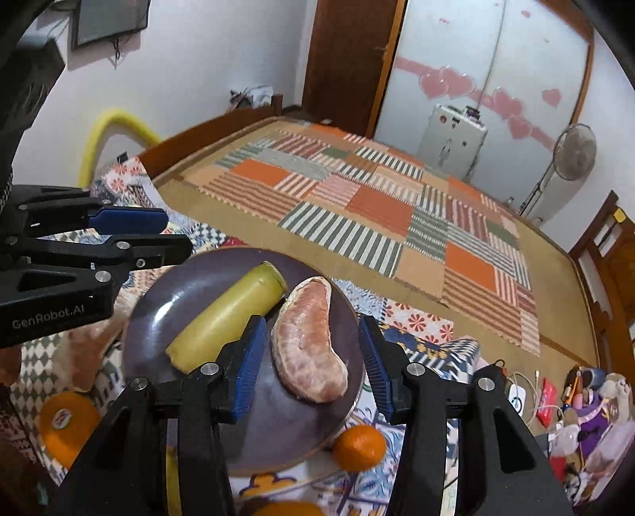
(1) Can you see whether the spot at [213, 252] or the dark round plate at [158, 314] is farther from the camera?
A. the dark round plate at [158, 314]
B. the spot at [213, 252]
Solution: B.
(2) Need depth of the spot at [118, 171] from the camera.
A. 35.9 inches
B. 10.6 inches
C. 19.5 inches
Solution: C.
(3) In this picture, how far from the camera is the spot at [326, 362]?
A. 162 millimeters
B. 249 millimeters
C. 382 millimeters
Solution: A.
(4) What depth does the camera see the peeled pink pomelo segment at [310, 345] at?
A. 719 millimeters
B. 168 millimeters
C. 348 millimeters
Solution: B.
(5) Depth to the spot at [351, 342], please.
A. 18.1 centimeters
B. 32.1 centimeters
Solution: A.
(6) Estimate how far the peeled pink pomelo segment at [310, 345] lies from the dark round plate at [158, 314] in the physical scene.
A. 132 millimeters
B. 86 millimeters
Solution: A.
